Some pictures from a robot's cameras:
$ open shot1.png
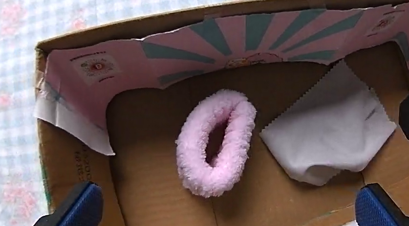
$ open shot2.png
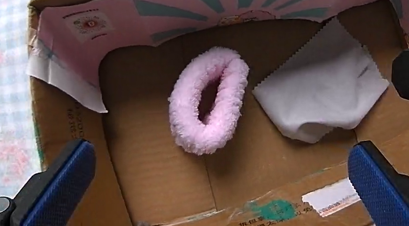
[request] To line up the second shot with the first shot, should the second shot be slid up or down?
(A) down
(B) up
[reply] (A) down
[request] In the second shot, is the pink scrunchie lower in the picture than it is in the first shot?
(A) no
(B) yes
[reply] (A) no
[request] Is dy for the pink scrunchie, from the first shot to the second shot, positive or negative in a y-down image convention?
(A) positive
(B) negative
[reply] (B) negative
